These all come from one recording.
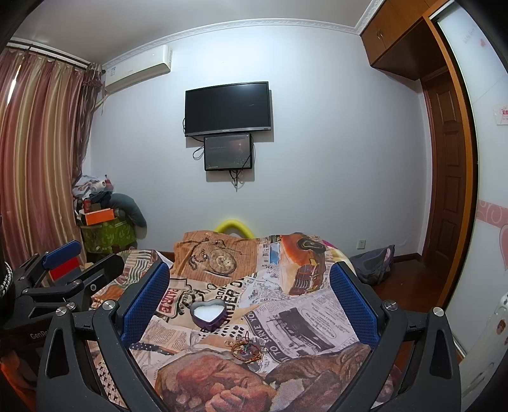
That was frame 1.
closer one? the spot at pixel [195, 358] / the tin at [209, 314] the spot at pixel [195, 358]
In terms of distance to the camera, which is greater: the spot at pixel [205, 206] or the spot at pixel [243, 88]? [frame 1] the spot at pixel [205, 206]
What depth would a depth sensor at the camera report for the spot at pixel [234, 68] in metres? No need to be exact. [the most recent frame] 1.4 m
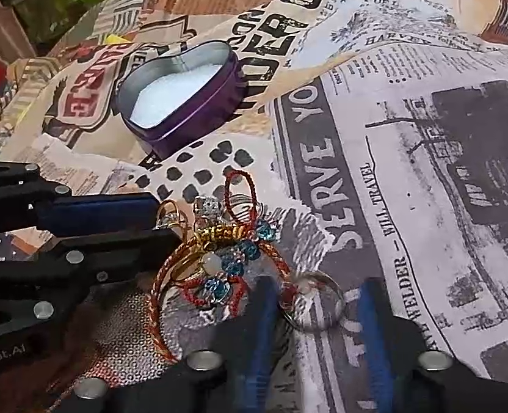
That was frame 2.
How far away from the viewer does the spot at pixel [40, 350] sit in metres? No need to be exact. 0.1 m
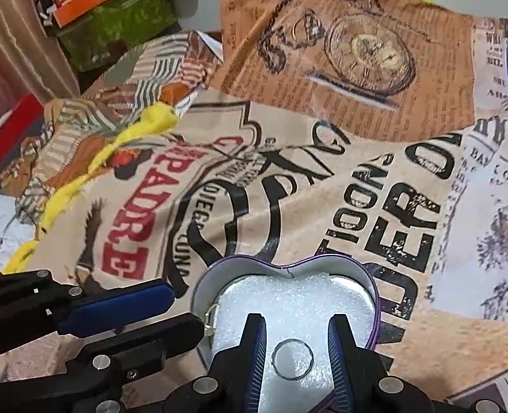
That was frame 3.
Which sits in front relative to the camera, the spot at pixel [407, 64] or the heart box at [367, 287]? the heart box at [367, 287]
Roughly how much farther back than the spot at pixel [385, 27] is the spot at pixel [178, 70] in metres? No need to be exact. 0.4 m
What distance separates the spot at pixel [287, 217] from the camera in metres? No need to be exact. 0.2 m
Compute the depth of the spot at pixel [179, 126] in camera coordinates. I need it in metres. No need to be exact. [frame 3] 0.4 m
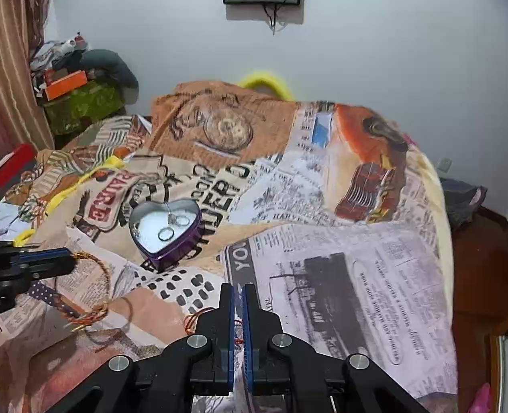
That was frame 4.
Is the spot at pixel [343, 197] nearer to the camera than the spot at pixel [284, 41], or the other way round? the spot at pixel [343, 197]
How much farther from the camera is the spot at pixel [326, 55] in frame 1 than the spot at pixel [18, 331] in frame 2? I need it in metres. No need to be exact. 1.2 m
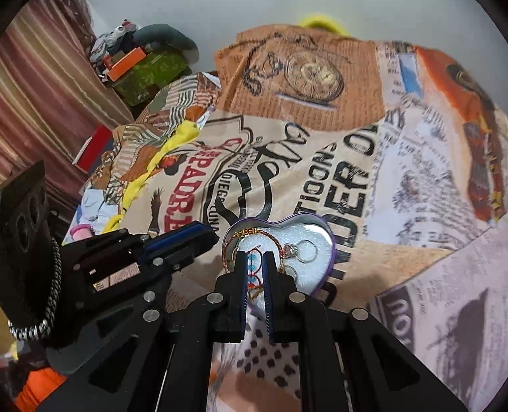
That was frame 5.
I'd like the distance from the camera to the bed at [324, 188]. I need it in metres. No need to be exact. 0.2 m
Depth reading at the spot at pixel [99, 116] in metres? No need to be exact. 1.2 m
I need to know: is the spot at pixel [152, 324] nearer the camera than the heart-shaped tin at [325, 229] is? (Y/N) Y
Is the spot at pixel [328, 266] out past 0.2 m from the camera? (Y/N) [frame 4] Y
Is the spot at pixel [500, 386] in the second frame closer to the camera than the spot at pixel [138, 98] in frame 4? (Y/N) Y
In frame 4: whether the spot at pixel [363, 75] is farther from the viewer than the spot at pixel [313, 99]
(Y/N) N
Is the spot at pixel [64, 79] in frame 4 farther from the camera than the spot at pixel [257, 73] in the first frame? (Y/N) N
